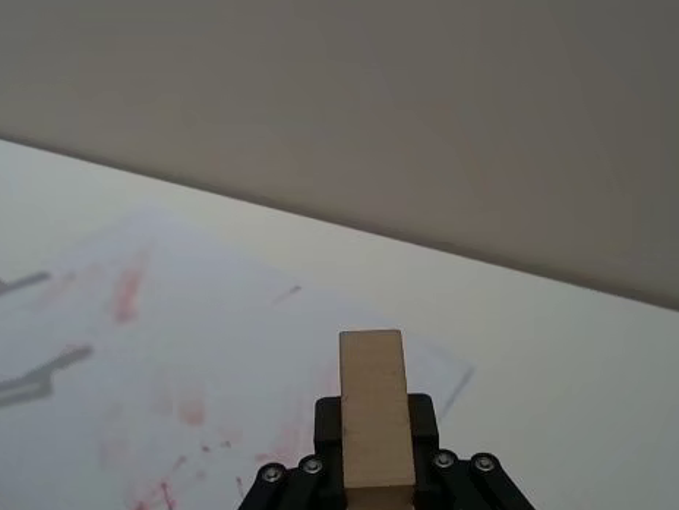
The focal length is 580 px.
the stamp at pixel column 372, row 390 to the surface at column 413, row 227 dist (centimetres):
28.7
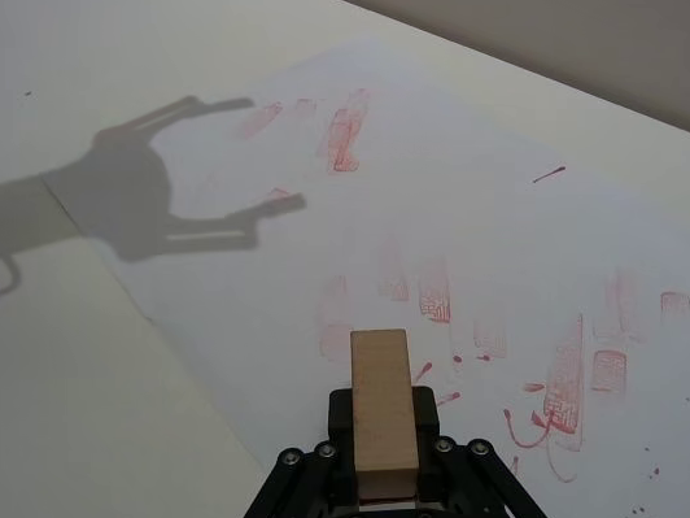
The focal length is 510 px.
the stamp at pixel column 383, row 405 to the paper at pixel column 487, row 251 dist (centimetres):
10.7
